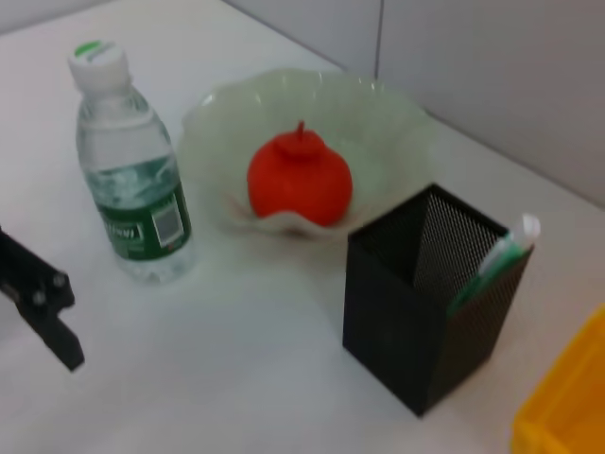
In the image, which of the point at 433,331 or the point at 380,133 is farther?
the point at 380,133

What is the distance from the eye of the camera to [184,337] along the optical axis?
0.401m

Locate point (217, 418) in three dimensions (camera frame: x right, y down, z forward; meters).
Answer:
(-0.057, 0.118, 0.358)

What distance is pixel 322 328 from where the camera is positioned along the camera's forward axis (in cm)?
40.5

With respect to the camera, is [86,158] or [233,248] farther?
[233,248]

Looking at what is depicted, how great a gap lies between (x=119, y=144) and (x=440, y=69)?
0.329 metres

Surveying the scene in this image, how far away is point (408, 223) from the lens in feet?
1.151

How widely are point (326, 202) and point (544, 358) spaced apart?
0.190 m

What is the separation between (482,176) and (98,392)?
0.363 metres

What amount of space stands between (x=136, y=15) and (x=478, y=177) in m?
0.520

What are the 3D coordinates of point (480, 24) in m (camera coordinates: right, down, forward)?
(0.147, -0.175, 0.495)

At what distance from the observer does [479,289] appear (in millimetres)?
286

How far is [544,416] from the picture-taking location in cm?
28.5

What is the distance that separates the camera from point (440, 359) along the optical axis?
311mm

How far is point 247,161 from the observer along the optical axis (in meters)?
0.526

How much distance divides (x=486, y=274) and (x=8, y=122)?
51.6 cm

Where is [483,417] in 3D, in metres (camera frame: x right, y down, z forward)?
(0.107, 0.117, 0.356)

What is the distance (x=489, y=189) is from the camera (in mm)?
509

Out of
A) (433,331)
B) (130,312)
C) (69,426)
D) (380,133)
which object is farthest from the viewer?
(380,133)

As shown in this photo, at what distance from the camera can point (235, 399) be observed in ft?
1.202

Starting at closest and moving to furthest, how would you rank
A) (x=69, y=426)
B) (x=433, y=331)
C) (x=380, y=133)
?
(x=433, y=331) → (x=69, y=426) → (x=380, y=133)

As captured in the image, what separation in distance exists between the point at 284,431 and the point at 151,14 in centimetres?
62.5

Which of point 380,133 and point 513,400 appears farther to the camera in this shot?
point 380,133
